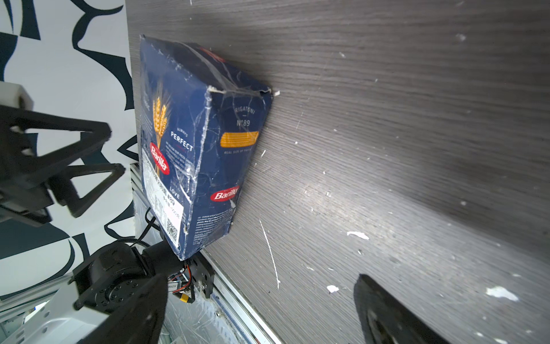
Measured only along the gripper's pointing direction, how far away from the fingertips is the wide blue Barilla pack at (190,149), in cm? 9.4 cm
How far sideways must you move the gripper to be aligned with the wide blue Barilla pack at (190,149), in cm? Left 6.6 cm
